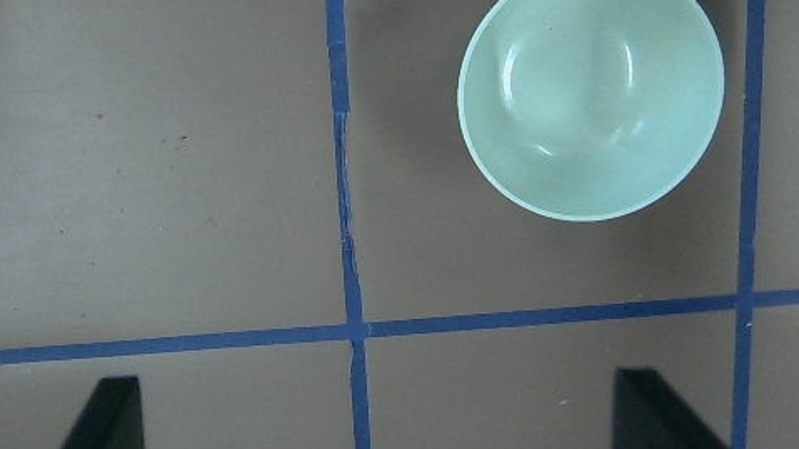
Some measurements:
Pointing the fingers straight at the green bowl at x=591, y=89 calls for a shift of 14.4 centimeters to the right and 3.8 centimeters up.
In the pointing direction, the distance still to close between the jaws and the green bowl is 28.7 centimeters.
